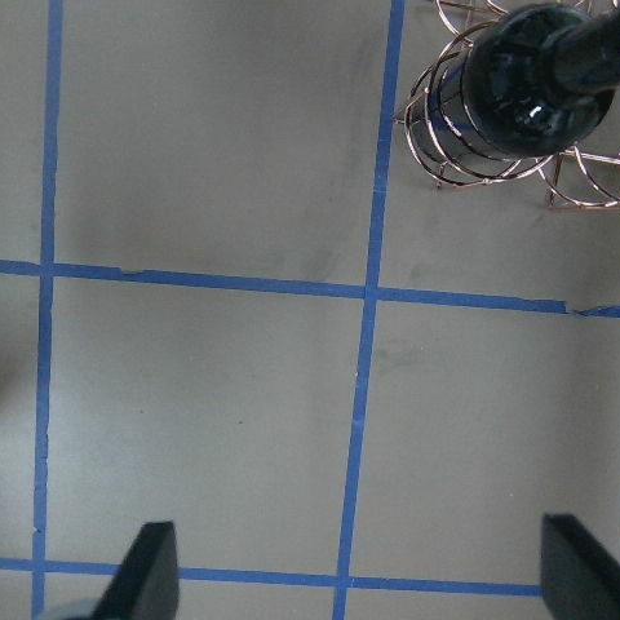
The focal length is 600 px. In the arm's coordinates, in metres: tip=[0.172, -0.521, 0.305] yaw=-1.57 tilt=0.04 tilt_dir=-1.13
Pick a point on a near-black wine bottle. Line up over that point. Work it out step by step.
Near-black wine bottle: pixel (530, 89)
Where the gripper would land: (314, 355)
Gap right in the picture ≈ 0.089 m
Gap up in the picture ≈ 0.145 m
Picture right, in the arm's axes = (cos(yaw), sin(yaw)) = (cos(-1.57), sin(-1.57)) = (0.001, -1.000)
Picture up, in the arm's axes = (-sin(yaw), cos(yaw)) = (1.000, 0.001)
Move = gap right · picture right + gap up · picture up = 0.089 · (0.001, -1.000) + 0.145 · (1.000, 0.001) = (0.145, -0.089) m
Target = tip + move = (0.172, -0.521) + (0.145, -0.089) = (0.317, -0.610) m
Length of the move = √(0.145² + (-0.089)²) = 0.170 m
Lined up already (within 0.02 m)? 0.170 ≥ 0.02, so no
